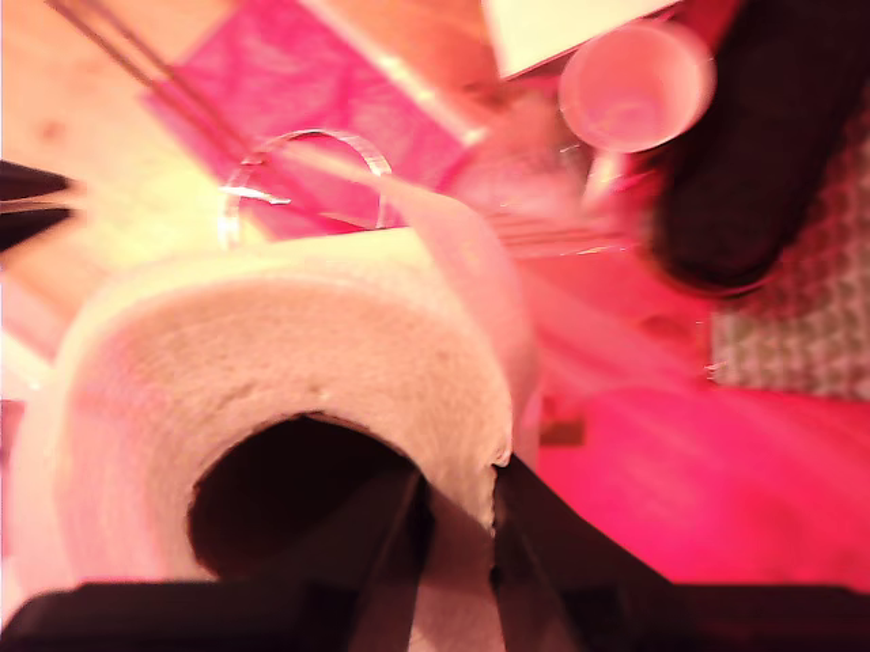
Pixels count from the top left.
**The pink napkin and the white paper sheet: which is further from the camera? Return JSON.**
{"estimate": "pink napkin"}

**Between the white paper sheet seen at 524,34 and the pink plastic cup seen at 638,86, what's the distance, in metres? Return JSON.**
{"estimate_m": 0.086}

